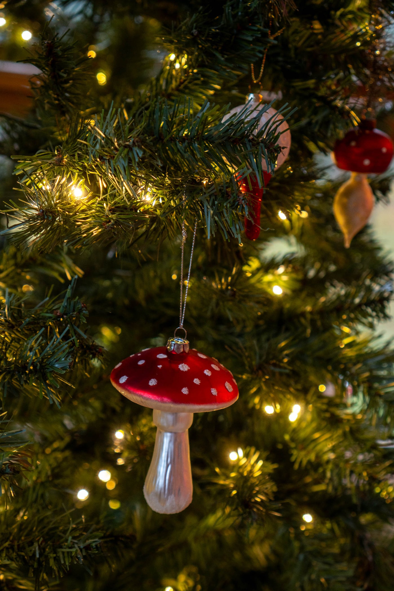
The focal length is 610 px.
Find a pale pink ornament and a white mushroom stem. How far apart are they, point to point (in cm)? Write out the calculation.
Pale pink ornament: pixel (263, 120), depth ≈ 39.3 cm
White mushroom stem: pixel (169, 464), depth ≈ 40.9 cm
Difference in the image plane ≈ 23.3 cm
Depth difference = 40.9 − 39.3 = 1.6 cm
Total distance = √(difference in the image plane² + depth difference²) = √(23.3² + 1.6²) = 23.4 cm
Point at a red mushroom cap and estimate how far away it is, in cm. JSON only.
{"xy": [175, 381], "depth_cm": 37.3}
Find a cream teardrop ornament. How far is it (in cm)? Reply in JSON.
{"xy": [353, 205], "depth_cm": 51.6}
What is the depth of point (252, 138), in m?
0.335
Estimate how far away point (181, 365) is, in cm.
38.4
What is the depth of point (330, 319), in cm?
53.7
